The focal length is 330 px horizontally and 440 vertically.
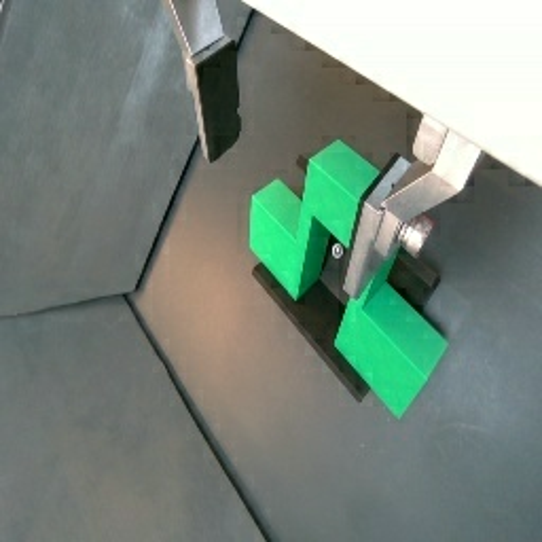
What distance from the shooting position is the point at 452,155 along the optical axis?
0.288 ft

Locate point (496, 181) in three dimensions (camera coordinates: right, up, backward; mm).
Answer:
(165, 48, -234)

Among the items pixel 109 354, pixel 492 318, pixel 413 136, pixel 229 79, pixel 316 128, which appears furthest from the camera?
pixel 109 354

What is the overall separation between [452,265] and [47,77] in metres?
0.407

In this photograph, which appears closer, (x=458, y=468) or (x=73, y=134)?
(x=458, y=468)

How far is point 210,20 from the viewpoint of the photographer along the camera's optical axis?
0.445ft

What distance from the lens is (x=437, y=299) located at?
0.818 feet

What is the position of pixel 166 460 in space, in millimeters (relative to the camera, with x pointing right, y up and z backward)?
(-101, -146, -335)

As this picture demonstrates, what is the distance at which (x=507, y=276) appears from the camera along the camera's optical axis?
0.228 meters

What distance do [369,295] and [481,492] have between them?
0.136 metres

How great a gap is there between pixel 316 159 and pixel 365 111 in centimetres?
10.9

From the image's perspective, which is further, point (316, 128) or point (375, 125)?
point (316, 128)

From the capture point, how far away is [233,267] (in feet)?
1.139

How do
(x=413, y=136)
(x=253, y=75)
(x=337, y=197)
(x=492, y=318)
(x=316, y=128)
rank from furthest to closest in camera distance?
(x=253, y=75)
(x=316, y=128)
(x=413, y=136)
(x=492, y=318)
(x=337, y=197)

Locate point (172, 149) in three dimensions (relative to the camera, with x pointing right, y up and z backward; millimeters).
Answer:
(-105, 103, -372)

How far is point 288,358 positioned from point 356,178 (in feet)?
0.510

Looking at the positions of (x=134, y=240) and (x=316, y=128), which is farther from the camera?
(x=134, y=240)

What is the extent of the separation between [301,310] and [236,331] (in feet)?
0.312

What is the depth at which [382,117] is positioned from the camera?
0.906 feet

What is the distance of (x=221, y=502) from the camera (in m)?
0.319

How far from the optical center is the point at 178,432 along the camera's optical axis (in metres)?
0.350

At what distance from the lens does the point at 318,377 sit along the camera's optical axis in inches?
11.60
